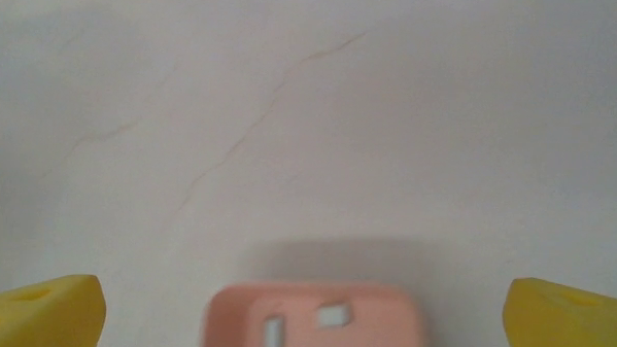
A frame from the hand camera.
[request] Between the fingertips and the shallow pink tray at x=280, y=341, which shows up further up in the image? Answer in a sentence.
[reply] In the image, the fingertips appear further up.
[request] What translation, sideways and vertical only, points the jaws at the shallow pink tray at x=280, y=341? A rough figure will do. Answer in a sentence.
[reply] Translate 0.01 m to the left and 0.16 m down.
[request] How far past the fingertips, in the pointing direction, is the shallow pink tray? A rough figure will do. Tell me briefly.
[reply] Something like 0.12 m.
